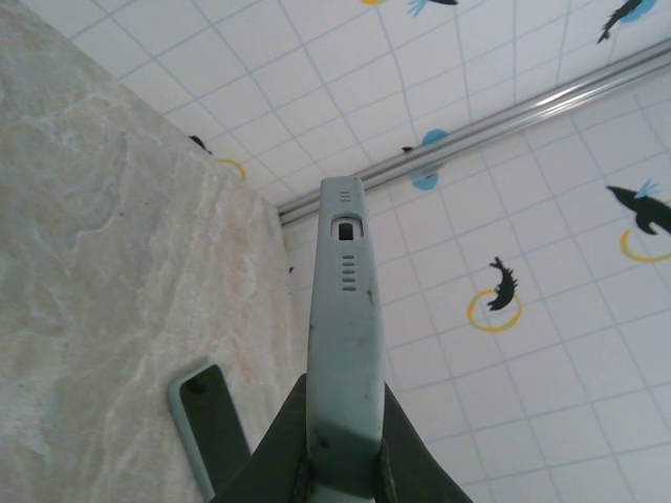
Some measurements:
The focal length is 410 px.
Out of the spot at pixel (51,27) and the spot at pixel (477,380), the one further from the camera is the spot at pixel (477,380).
Of the spot at pixel (562,260) and the spot at pixel (376,337), the one farther from the camera is the spot at pixel (562,260).
The camera sees the spot at pixel (635,410) at a depth of 20.9 in.
In the real scene, the spot at pixel (477,380) and the spot at pixel (376,337) are separated by 24.0 in, point to point.
The spot at pixel (445,99) appears at a camera distance of 24.8 in.
The photo places the spot at pixel (497,111) at a depth of 27.0 in.
The real-world distance between the spot at pixel (51,27) and the spot at pixel (445,99) is approximately 19.8 in.
The spot at pixel (497,111) lies at a distance from the spot at pixel (562,260) of about 10.5 in.
